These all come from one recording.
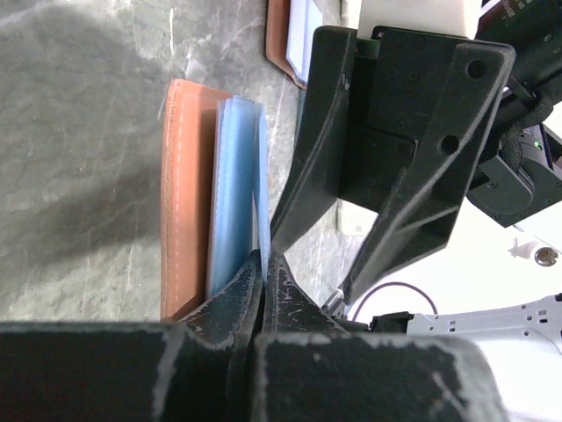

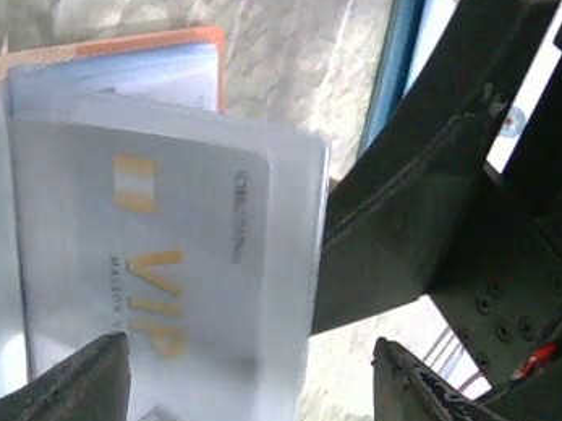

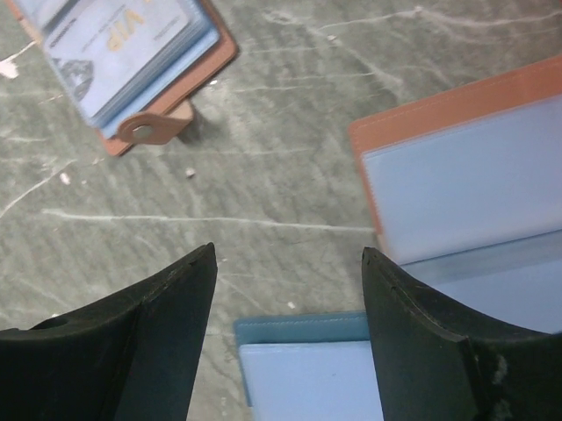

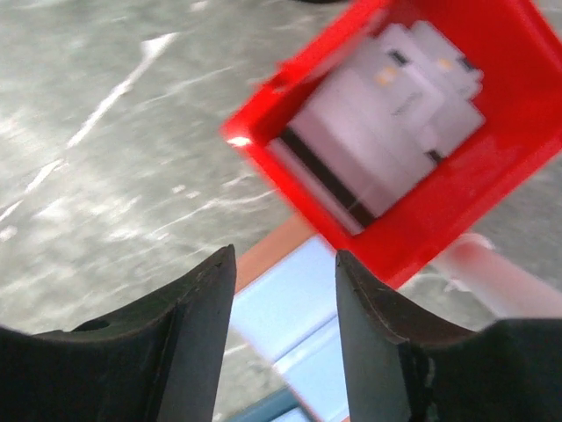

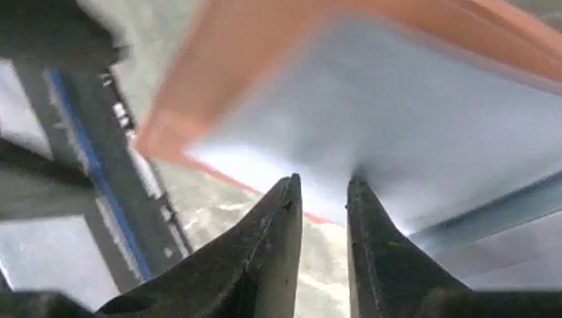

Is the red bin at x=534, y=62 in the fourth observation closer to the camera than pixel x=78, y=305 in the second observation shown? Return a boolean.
False
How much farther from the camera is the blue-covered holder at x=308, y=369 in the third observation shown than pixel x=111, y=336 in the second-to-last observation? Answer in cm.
15.1 cm.
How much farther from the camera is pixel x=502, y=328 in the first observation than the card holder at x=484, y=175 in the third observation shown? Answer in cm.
27.5 cm.
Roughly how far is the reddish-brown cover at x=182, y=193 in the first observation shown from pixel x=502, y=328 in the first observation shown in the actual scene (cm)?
45.7 cm.
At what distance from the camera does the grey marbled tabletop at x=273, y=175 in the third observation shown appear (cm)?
21.4 cm.
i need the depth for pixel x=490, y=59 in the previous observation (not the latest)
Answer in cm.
23.0 cm.
